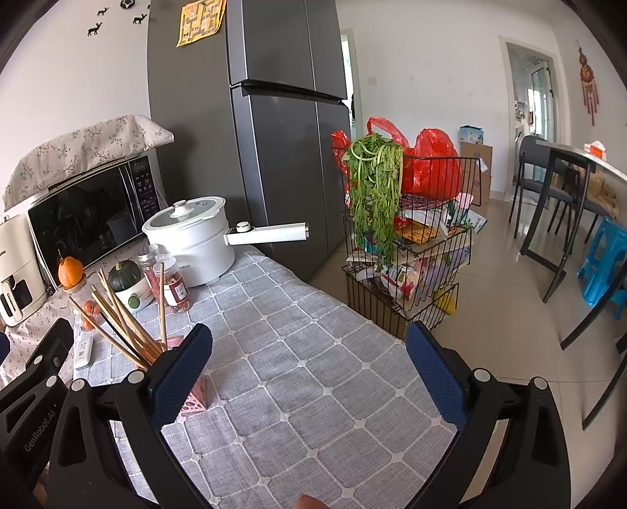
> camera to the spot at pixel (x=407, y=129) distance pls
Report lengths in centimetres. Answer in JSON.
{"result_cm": 226.2}
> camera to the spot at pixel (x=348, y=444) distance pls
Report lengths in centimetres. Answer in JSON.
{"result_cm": 23.2}
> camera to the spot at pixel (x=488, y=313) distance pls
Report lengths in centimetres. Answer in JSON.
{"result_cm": 78.2}
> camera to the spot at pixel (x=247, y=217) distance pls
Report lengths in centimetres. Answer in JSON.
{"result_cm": 77.7}
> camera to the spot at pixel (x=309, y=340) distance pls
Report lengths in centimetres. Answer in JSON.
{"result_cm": 40.7}
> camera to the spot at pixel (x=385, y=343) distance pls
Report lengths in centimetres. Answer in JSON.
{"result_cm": 37.3}
